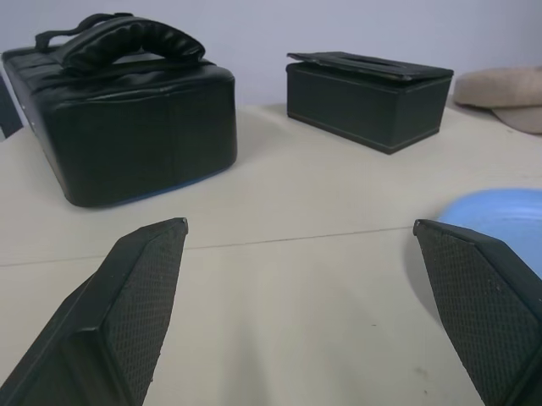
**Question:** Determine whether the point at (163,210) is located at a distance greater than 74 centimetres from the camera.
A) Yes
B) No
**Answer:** B

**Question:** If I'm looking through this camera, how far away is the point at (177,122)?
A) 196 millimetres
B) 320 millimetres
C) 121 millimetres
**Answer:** B

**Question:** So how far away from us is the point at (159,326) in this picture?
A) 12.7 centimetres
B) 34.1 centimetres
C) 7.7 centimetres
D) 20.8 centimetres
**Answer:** C

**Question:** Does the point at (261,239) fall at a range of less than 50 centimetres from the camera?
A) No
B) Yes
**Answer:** B

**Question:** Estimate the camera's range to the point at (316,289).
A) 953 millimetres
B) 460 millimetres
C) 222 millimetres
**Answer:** C

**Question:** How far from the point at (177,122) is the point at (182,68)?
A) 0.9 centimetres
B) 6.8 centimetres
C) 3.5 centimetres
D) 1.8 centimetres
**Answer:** B

